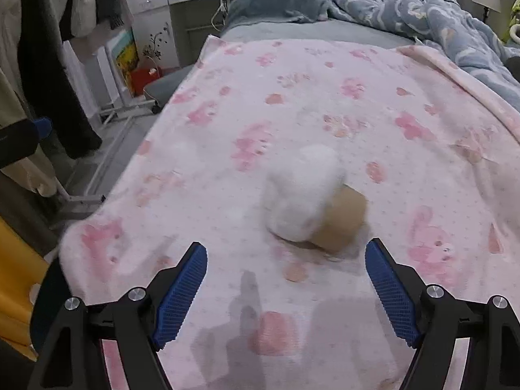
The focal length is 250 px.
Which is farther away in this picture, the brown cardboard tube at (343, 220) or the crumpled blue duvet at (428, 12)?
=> the crumpled blue duvet
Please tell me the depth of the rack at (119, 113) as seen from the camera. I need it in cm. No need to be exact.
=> 114 cm
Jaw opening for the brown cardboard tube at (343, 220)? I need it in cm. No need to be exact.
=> 2 cm
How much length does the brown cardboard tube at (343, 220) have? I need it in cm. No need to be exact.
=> 4 cm
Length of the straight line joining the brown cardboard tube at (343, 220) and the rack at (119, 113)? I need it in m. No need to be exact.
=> 1.45 m
